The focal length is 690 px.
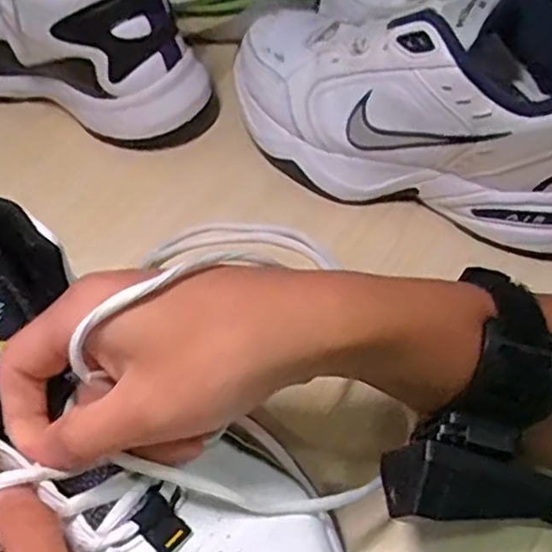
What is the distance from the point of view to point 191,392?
9.29 inches

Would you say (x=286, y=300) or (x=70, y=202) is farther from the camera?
(x=70, y=202)

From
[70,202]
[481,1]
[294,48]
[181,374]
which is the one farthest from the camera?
[70,202]

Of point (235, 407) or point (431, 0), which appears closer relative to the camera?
point (235, 407)

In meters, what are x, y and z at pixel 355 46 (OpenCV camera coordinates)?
(0.046, -0.131, 0.413)

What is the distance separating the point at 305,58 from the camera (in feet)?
1.49

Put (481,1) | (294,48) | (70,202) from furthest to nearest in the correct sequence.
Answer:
(70,202)
(294,48)
(481,1)

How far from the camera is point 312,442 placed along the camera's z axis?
338mm

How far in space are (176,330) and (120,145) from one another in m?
0.31

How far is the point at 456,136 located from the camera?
37.8cm

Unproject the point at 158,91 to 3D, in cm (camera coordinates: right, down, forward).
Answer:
(-7.9, -12.3, 48.5)

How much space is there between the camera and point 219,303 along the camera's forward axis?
0.805 feet

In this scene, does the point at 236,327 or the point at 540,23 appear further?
the point at 540,23

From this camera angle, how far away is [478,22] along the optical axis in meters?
0.38

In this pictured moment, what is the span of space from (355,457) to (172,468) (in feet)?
0.35

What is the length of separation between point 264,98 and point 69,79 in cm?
13.8

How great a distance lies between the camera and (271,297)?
0.25 metres

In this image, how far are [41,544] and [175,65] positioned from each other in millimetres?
349

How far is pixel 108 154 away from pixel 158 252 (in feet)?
0.43

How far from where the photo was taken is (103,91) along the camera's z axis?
49.0cm

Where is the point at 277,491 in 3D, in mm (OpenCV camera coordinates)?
(1, 89, 275)

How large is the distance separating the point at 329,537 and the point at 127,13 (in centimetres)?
34.1

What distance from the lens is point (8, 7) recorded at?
46.6 cm
